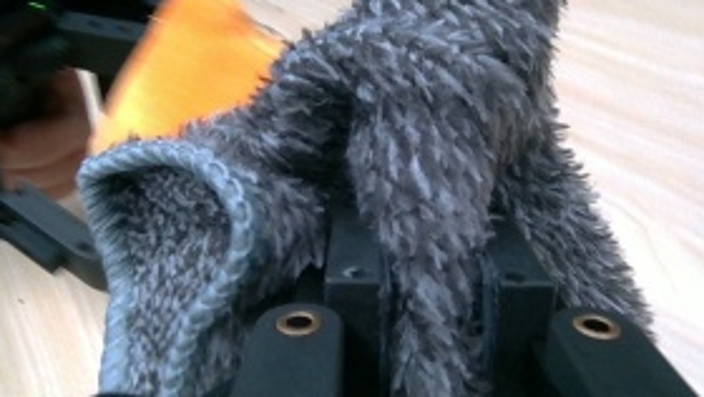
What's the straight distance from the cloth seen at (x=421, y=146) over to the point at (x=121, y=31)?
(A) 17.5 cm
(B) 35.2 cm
(A)
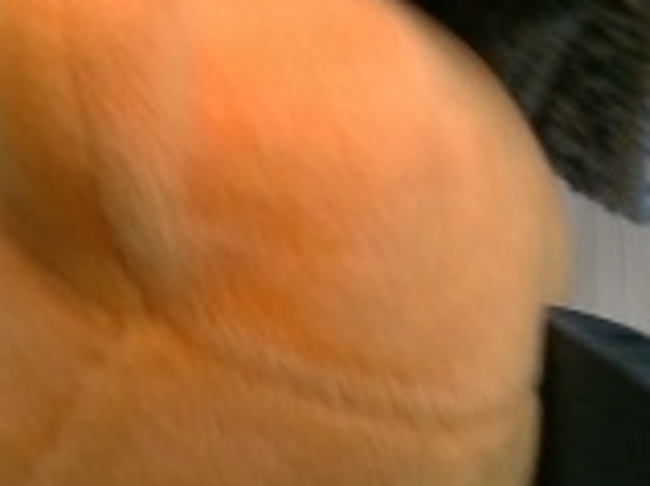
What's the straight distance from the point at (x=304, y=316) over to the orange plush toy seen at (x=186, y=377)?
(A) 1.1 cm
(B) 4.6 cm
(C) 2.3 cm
(A)
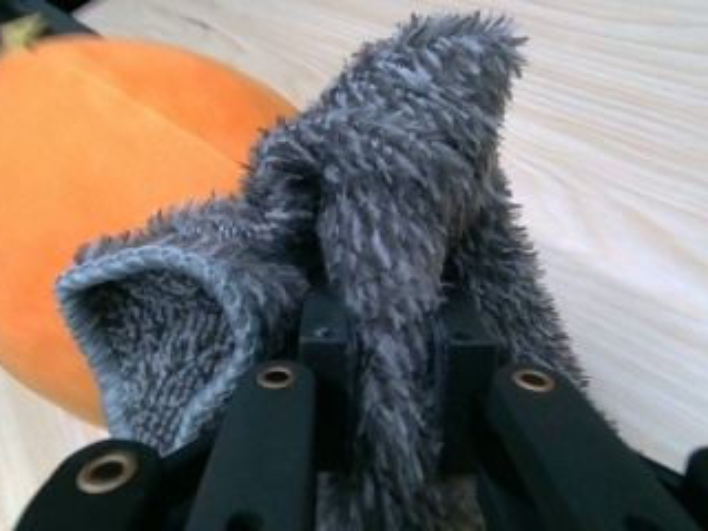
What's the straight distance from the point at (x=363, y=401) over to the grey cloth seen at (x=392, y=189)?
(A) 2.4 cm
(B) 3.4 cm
(B)
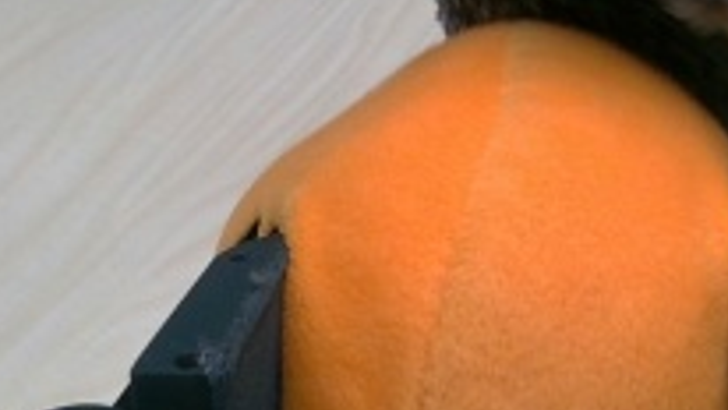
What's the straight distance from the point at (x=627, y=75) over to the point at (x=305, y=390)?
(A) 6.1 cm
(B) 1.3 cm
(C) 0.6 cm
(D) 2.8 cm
(A)
